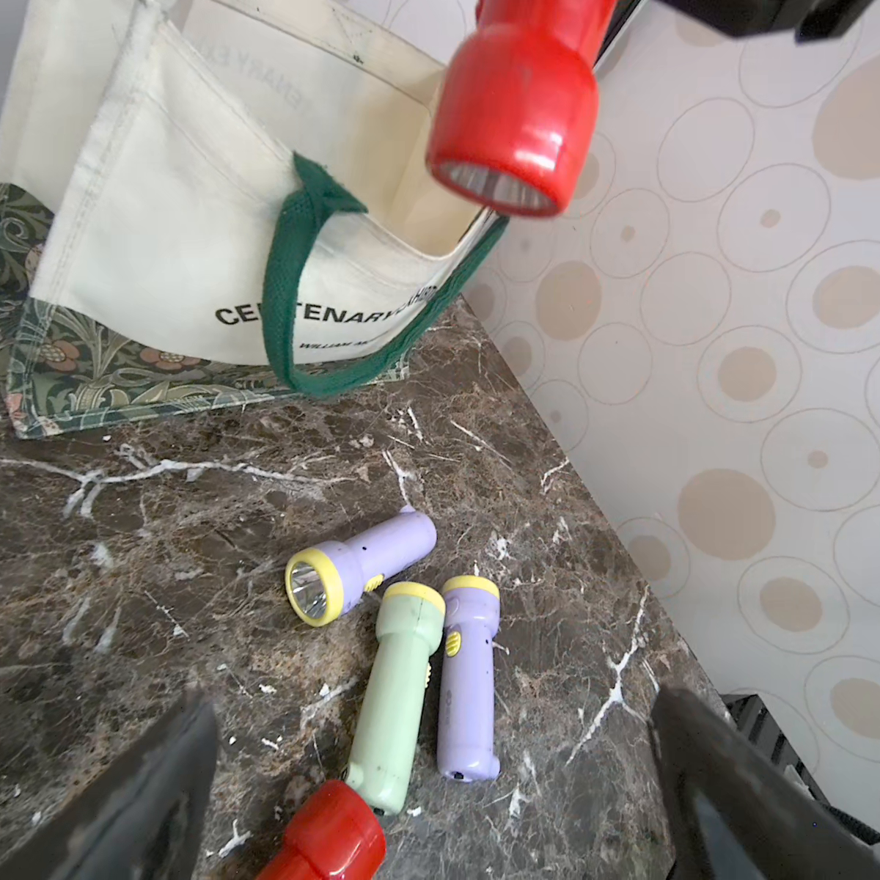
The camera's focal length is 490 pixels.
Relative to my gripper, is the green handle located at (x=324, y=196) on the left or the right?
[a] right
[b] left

b

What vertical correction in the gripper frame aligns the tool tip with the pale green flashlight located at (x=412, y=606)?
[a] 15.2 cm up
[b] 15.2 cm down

b

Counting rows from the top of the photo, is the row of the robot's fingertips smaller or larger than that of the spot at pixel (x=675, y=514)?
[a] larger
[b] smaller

a

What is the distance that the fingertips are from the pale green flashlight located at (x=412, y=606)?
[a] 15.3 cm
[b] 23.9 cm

b

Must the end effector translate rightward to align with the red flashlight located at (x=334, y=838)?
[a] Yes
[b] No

b

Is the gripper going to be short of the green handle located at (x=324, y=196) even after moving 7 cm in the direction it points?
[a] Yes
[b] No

a

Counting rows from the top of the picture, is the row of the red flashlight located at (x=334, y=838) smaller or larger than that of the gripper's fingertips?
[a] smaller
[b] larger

b

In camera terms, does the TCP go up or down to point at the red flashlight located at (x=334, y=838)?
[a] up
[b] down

b

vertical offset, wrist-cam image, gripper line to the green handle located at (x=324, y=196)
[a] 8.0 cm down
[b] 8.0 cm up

b

